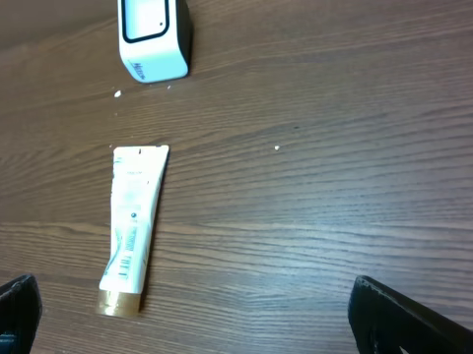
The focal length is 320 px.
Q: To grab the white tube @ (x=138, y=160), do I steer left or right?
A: For the white tube @ (x=138, y=160), it's left.
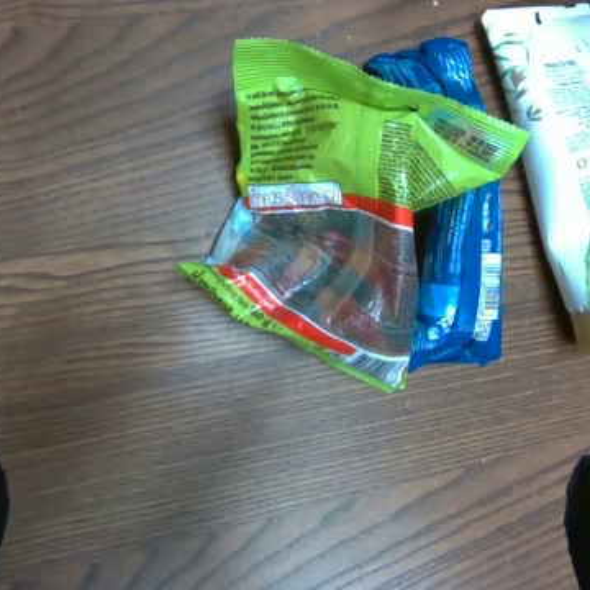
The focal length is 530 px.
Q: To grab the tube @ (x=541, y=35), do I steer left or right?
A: For the tube @ (x=541, y=35), it's right.
